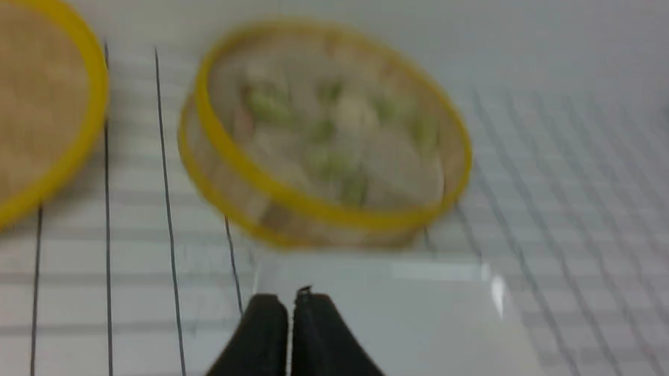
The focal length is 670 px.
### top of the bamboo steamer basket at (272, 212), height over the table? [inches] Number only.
2.6

